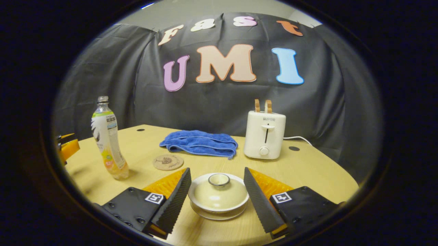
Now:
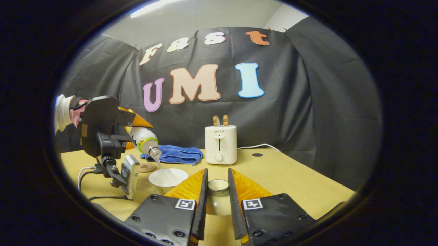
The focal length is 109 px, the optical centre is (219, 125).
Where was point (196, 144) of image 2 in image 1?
[224, 129]
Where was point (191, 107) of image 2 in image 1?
[221, 87]
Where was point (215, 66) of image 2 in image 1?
[250, 47]
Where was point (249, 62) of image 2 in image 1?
[286, 48]
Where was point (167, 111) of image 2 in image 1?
[192, 91]
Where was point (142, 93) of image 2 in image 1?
[162, 72]
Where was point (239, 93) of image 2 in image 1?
[277, 77]
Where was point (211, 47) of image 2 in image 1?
[242, 29]
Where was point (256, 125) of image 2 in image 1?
[293, 116]
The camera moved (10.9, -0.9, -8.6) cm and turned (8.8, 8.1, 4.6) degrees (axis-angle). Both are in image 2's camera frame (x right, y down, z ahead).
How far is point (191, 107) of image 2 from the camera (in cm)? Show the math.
Same point in image 1: (221, 87)
Lens distortion: too large to triangulate
Estimated depth: about 77.8 cm
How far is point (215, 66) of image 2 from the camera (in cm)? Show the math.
Same point in image 1: (250, 47)
Lens distortion: too large to triangulate
Estimated depth: about 75.0 cm
